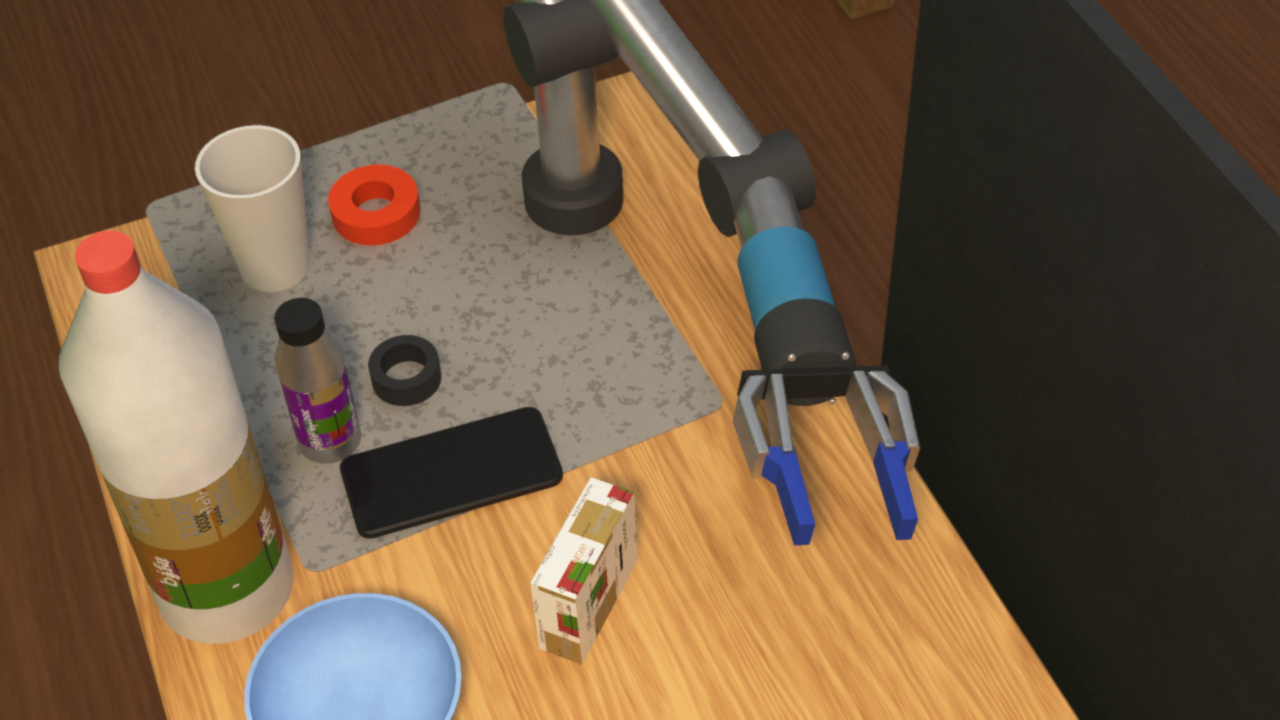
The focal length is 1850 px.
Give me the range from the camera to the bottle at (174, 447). 1.01 m
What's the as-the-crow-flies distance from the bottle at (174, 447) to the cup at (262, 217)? 0.31 m
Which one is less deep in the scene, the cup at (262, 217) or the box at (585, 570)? the box
